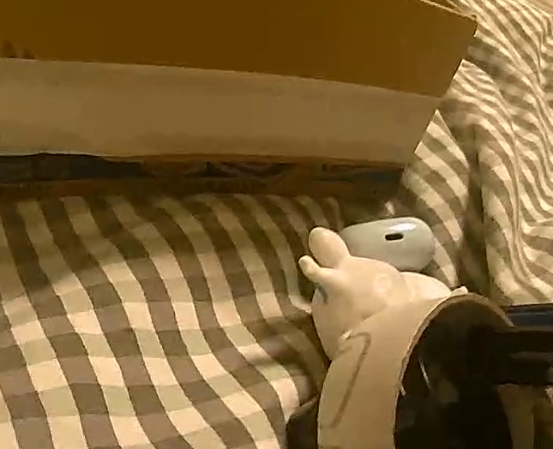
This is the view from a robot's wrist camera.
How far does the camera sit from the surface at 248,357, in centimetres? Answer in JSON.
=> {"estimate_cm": 17.3}
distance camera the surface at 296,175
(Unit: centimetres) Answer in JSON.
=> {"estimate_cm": 24.4}
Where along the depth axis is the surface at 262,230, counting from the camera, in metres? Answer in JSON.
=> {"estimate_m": 0.223}
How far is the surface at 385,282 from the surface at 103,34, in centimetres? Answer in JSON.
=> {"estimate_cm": 12.3}
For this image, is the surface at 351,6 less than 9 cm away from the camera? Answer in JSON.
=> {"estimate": false}
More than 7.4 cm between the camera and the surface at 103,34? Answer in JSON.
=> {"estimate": true}
